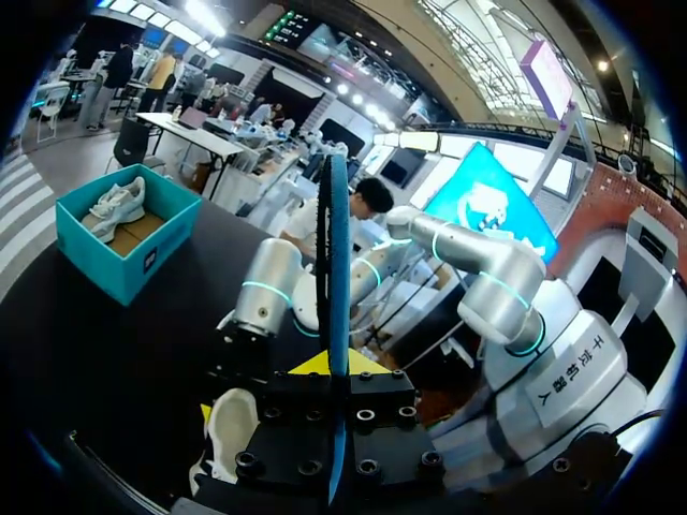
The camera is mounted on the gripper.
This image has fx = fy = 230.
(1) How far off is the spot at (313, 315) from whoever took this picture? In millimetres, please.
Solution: Estimated at 429 mm.
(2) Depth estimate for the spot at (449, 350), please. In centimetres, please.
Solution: 181.3 cm, roughly.
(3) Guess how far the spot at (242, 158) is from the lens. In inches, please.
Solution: That's 82.4 in.
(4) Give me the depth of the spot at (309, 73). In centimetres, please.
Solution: Approximately 468.4 cm.
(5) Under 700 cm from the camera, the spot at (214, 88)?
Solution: Yes
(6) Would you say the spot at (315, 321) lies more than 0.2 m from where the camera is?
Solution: Yes
